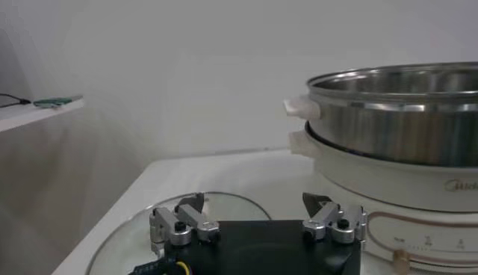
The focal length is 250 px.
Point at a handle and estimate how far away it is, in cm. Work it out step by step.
Location: (302, 108)
Edges: (284, 107), (320, 107)
Size in the image = 320 - 284 = 36 px
Real size ≈ 4.7 cm
Distance = focal length × real size / size in the image = 250 × 4.7 / 36 = 32.6 cm
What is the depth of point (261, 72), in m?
0.643
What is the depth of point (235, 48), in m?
0.627
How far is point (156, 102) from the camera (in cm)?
68.2
